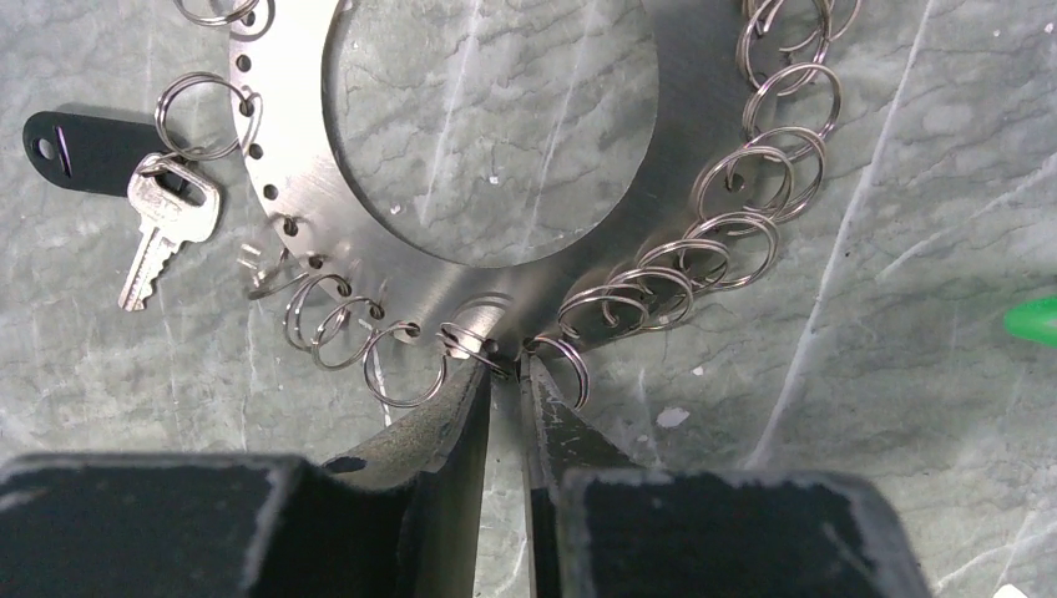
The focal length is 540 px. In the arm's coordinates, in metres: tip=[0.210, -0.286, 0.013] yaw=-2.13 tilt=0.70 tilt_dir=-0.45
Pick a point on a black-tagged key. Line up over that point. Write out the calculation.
Black-tagged key: pixel (86, 150)
Where the gripper would land: (507, 360)
Gap right in the picture ≈ -0.121 m
Gap up in the picture ≈ 0.058 m
Picture right, in the arm's axes = (cos(yaw), sin(yaw)) = (cos(-2.13), sin(-2.13)) = (-0.531, -0.848)
Picture up, in the arm's axes = (-sin(yaw), cos(yaw)) = (0.848, -0.531)
Move = gap right * picture right + gap up * picture up = -0.121 * (-0.531, -0.848) + 0.058 * (0.848, -0.531) = (0.113, 0.072) m
New position = tip + move = (0.210, -0.286) + (0.113, 0.072) = (0.323, -0.214) m
Distance to move = sqrt(0.113^2 + 0.072^2) = 0.134 m
Lined up already (within 0.02 m)? 0.134 >= 0.02, so no
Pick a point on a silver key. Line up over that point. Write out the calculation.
Silver key: pixel (177, 223)
Where the gripper would land: (507, 360)
Gap right in the picture ≈ -0.099 m
Gap up in the picture ≈ 0.037 m
Picture right, in the arm's axes = (cos(yaw), sin(yaw)) = (cos(-2.13), sin(-2.13)) = (-0.531, -0.848)
Picture up, in the arm's axes = (-sin(yaw), cos(yaw)) = (0.848, -0.531)
Move = gap right * picture right + gap up * picture up = -0.099 * (-0.531, -0.848) + 0.037 * (0.848, -0.531) = (0.084, 0.064) m
New position = tip + move = (0.210, -0.286) + (0.084, 0.064) = (0.294, -0.222) m
Distance to move = sqrt(0.084^2 + 0.064^2) = 0.106 m
Lined up already (within 0.02 m)? 0.106 >= 0.02, so no
